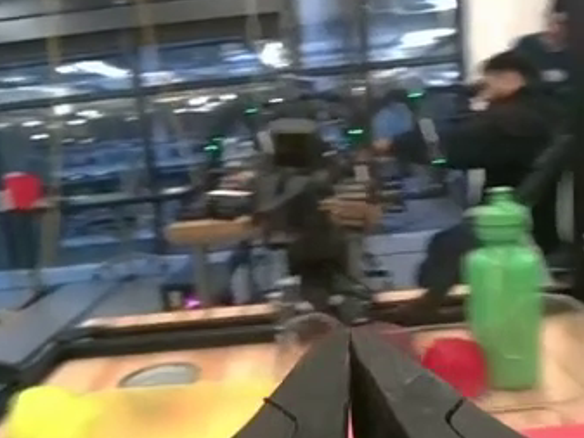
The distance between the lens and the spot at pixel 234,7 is 4.46 m.
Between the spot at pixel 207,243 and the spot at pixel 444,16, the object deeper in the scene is the spot at pixel 444,16.
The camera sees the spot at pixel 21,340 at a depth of 3.59 m.
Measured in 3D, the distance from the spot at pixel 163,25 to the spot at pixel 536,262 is 4.45 m.
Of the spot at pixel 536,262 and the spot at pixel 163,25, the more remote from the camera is the spot at pixel 163,25.
